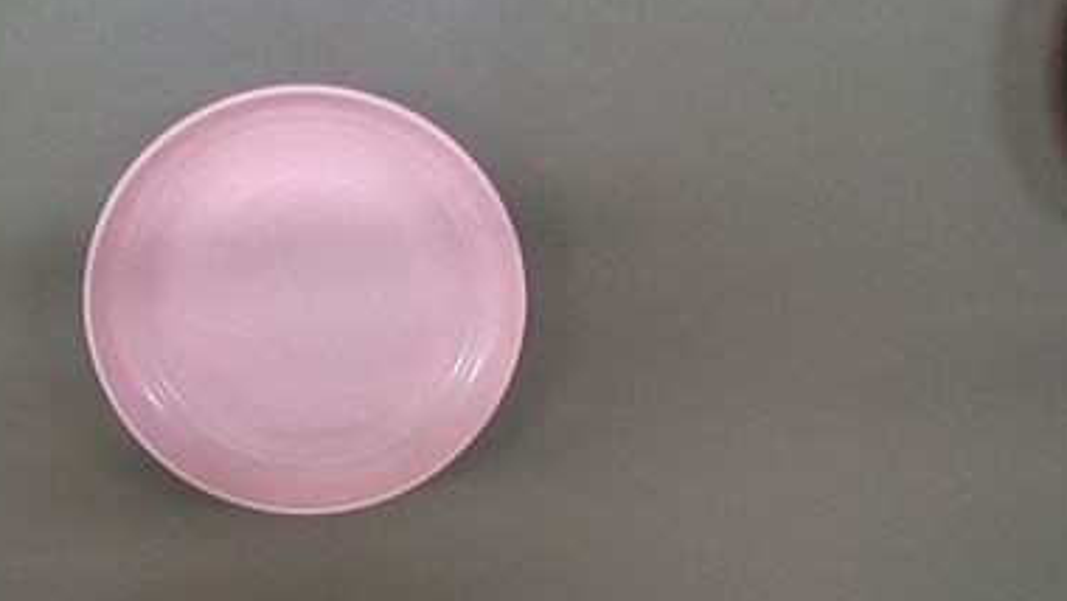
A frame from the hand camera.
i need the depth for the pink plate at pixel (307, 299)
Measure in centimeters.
50.9 cm, roughly.
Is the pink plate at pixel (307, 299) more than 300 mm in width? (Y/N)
N.
